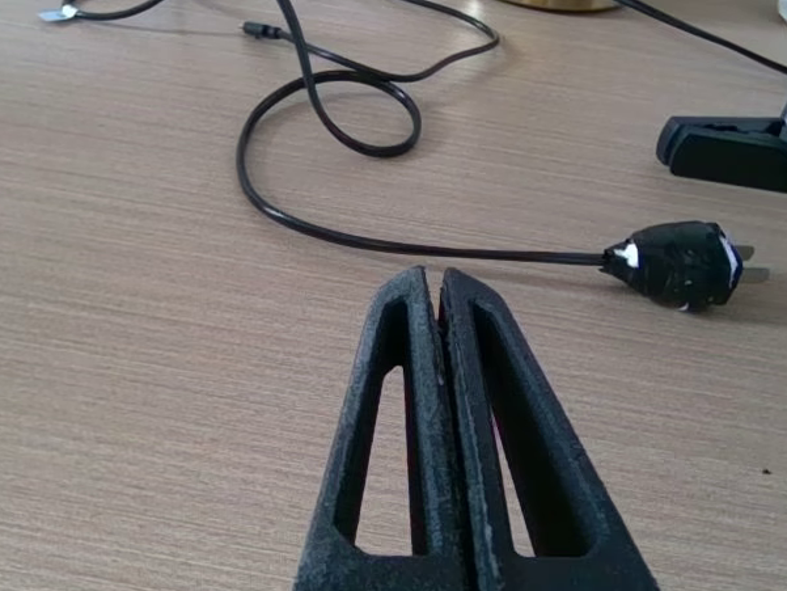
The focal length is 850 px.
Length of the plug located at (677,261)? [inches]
2.0 in
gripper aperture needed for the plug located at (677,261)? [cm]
3.3 cm
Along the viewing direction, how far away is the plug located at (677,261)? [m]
0.308 m
